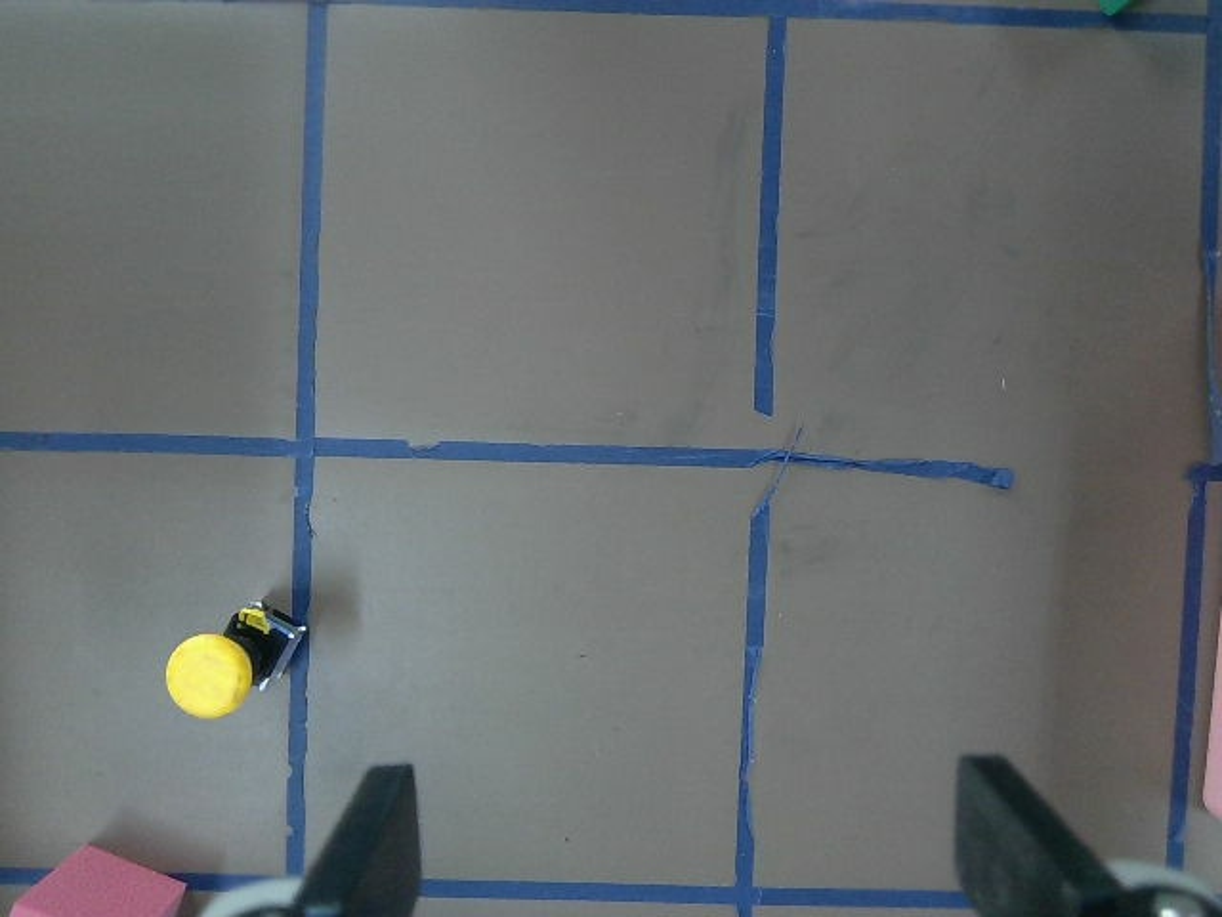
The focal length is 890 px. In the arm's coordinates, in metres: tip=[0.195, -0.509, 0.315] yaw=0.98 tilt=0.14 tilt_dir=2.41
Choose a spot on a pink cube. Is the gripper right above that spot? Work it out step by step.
Pink cube: at (96, 883)
Going straight down, the gripper lands at: (632, 587)
Gap right in the image ≈ -0.271 m
Gap up in the image ≈ -0.138 m
Image right, in the arm's axes = (cos(yaw), sin(yaw)) = (cos(0.98), sin(0.98)) = (0.557, 0.830)
Image up, in the arm's axes = (-sin(yaw), cos(yaw)) = (-0.830, 0.557)
Move = gap right × image right + gap up × image up = -0.271 × (0.557, 0.830) + (-0.138) × (-0.830, 0.557) = (-0.036, -0.302) m
Goal = tip + move = (0.195, -0.509) + (-0.036, -0.302) = (0.159, -0.811) m
Distance to move = √((-0.036)² + (-0.302)²) = 0.304 m
Lined up (within 0.02 m)? 0.304 ≥ 0.02, so no
